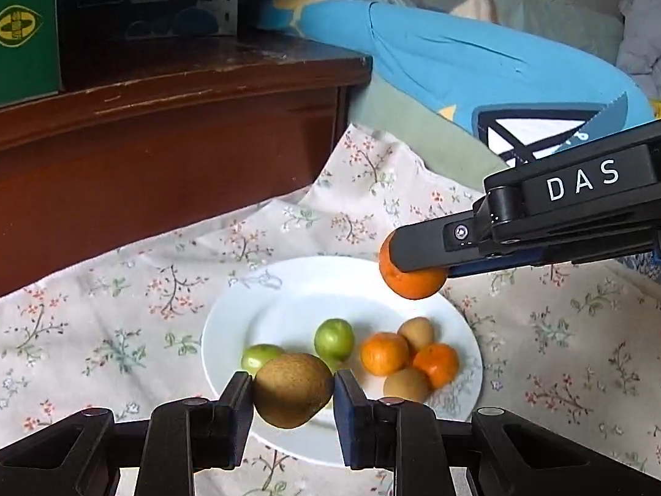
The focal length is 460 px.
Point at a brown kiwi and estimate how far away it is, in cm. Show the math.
Pixel: (293, 389)
Edge pixels: (293, 352), (293, 428)
Size in pixels = 428 - 352 = 76 px
Physical size ≈ 2.5 cm
Depth = focal length × physical size / size in pixels = 460 × 2.5 / 76 = 15.1 cm
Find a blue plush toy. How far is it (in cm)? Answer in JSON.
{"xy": [479, 62], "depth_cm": 34.4}
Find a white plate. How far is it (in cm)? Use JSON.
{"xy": [296, 295], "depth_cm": 38.0}
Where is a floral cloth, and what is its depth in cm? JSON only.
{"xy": [51, 338], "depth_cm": 32.3}
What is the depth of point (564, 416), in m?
0.291
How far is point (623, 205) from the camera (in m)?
0.088
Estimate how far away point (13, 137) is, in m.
0.279
